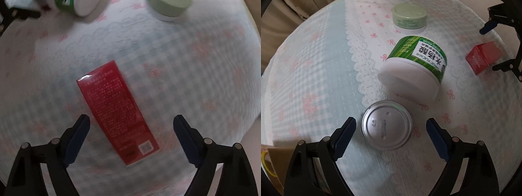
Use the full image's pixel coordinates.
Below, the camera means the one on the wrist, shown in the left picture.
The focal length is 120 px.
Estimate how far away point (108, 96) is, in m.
0.11
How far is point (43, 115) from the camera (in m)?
0.13
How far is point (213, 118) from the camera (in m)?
0.17
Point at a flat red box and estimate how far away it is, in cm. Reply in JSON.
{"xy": [117, 111], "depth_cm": 11.0}
